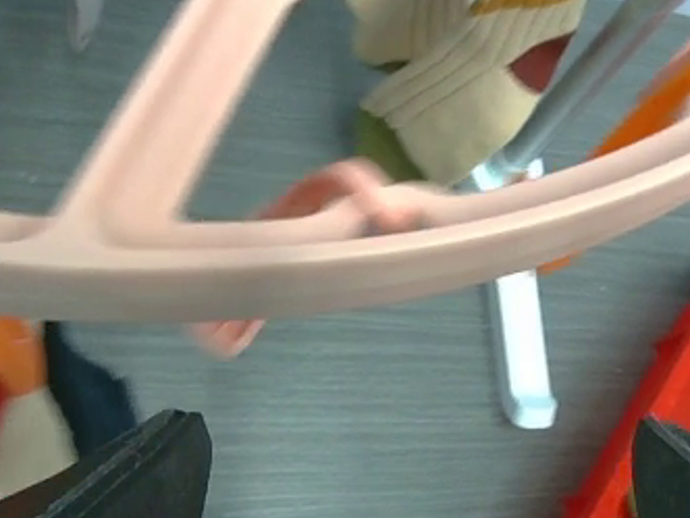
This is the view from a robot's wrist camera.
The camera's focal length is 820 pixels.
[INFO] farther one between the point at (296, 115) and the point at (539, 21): point at (296, 115)
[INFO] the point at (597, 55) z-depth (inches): 17
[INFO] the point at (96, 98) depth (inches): 22
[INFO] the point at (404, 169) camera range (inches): 20
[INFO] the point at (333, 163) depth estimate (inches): 23
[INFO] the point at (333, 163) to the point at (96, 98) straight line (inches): 6
